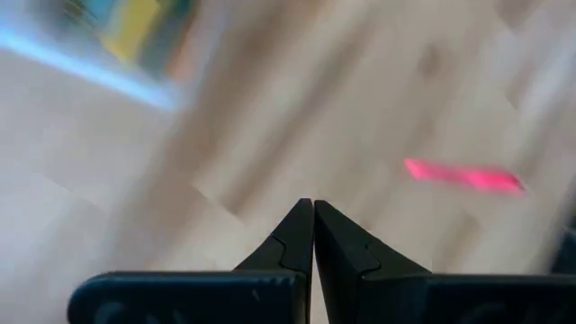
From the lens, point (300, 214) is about 9 centimeters away.
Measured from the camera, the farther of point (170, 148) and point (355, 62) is point (355, 62).
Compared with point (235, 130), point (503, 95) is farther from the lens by 8 centimeters.
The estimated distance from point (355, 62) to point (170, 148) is 17 centimeters.
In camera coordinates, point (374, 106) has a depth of 27 centimeters.
